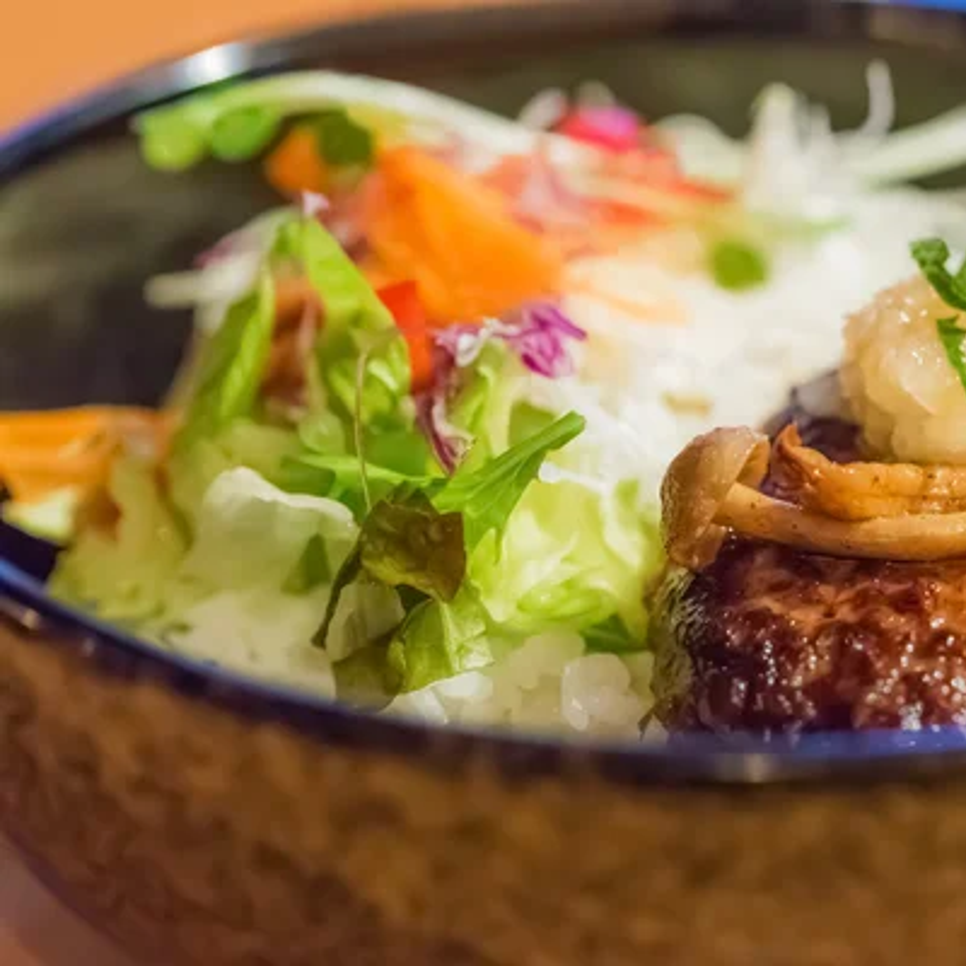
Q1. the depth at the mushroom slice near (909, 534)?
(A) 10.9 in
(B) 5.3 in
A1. (A) 10.9 in

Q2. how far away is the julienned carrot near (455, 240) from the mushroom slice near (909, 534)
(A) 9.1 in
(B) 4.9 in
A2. (B) 4.9 in

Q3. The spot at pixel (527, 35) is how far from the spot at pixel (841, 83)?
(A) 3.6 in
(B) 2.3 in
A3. (B) 2.3 in

